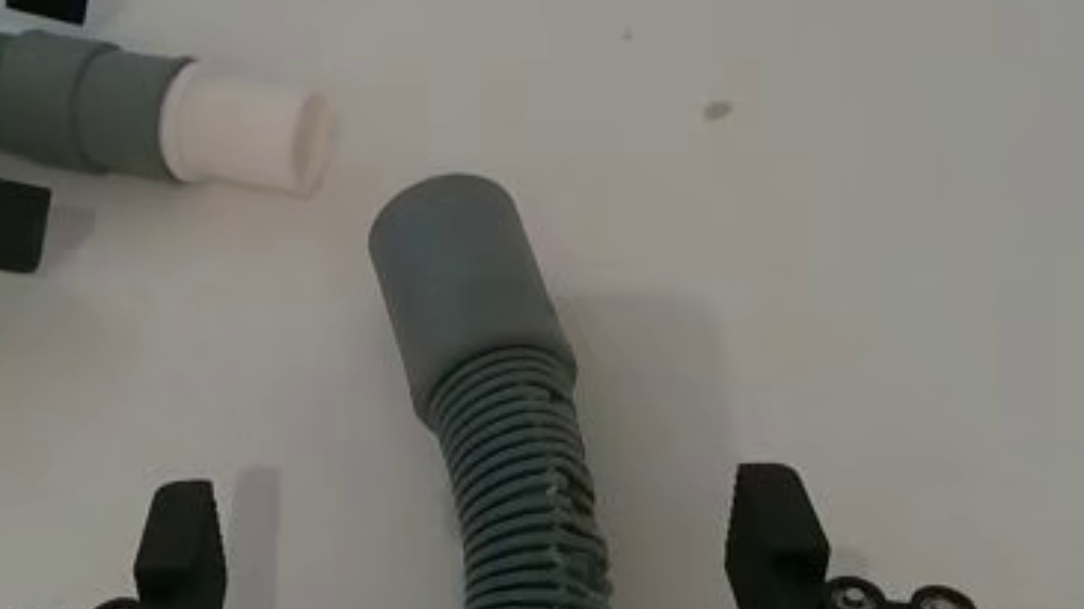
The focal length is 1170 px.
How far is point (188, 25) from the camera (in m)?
0.256
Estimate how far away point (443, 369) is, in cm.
17.3
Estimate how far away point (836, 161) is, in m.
0.214
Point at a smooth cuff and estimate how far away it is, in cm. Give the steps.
Location: (458, 271)
Opposite edges: (387, 313), (535, 259)
Size in the image = √((535 − 387)² + (313 − 259)²) = 158 px
Real size ≈ 2.5 cm
Distance from the camera = focal length × real size / size in the image = 1170 × 2.5 / 158 = 18.5 cm
